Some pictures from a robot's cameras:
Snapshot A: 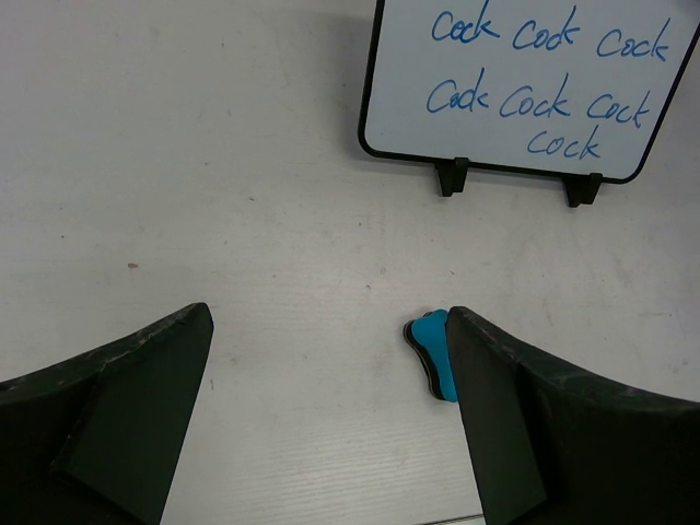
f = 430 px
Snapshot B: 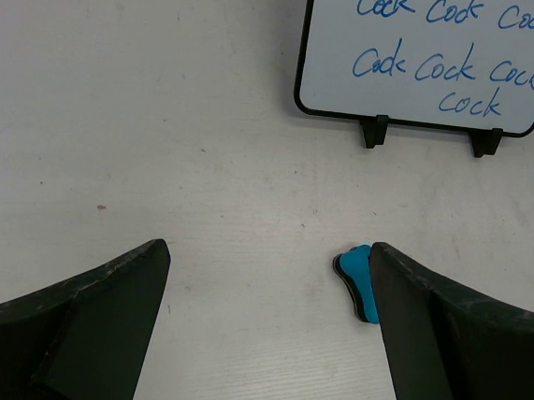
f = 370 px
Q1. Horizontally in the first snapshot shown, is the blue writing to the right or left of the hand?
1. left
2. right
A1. 2

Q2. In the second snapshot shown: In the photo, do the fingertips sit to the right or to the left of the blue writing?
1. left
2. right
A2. 1

